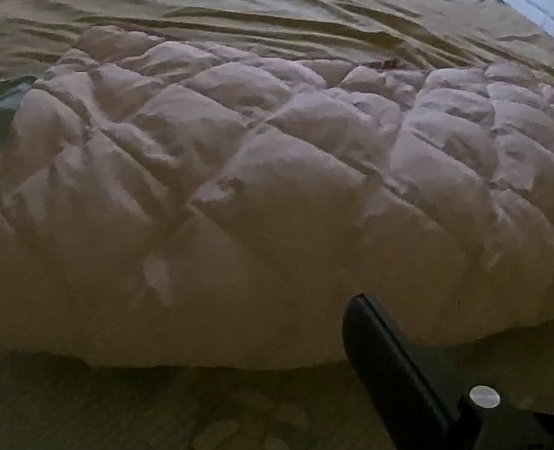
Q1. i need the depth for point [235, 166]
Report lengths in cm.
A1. approx. 23.5 cm

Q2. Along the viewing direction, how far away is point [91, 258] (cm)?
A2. approx. 19.7 cm

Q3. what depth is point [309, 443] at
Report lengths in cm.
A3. approx. 22.2 cm

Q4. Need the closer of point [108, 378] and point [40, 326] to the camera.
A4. point [40, 326]

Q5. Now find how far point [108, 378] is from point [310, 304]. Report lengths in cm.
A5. approx. 11.4 cm

